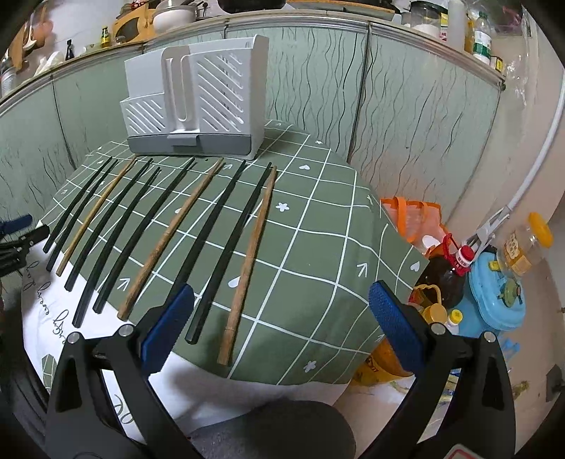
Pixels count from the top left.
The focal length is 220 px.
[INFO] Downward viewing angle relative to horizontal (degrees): 46
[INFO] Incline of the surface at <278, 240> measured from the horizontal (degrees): 0
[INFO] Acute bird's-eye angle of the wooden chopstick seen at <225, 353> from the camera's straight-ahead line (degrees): 5
